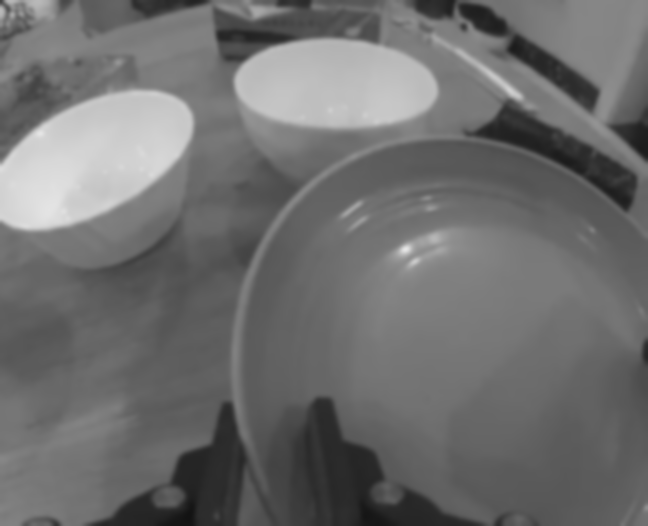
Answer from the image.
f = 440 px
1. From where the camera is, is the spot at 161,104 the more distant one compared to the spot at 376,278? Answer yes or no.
yes
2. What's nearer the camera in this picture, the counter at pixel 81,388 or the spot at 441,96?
the counter at pixel 81,388
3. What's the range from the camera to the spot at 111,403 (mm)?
about 176 mm
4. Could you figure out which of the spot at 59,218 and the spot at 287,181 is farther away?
the spot at 287,181
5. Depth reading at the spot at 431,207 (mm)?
about 183 mm
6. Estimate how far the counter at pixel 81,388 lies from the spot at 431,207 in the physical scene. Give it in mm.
about 184 mm
